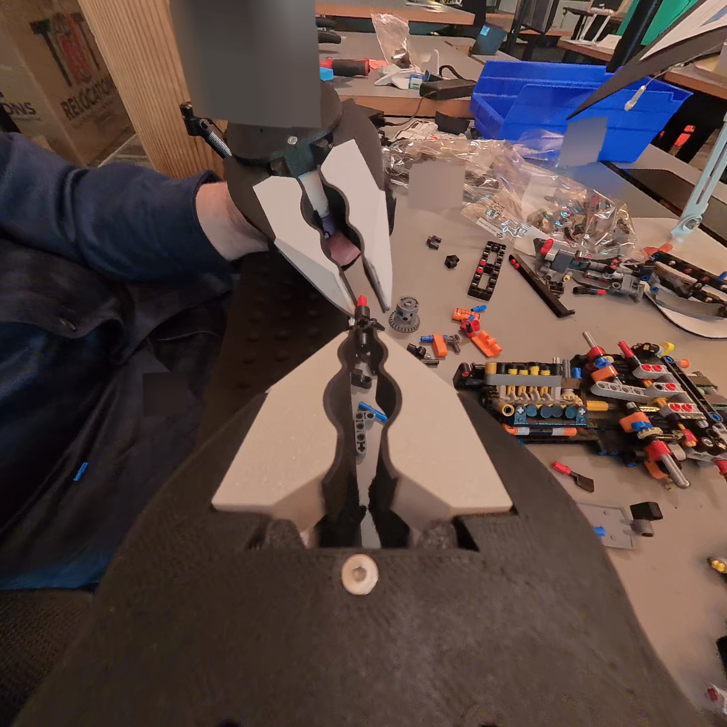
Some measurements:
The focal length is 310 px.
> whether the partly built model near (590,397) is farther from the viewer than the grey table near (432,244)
No.
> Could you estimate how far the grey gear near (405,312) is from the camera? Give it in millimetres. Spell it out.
Two hundred seventy-five millimetres.
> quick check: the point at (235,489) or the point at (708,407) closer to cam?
The point at (235,489).
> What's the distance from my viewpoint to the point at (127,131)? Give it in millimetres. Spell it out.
Two thousand five hundred forty-two millimetres.
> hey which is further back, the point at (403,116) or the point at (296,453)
The point at (403,116).
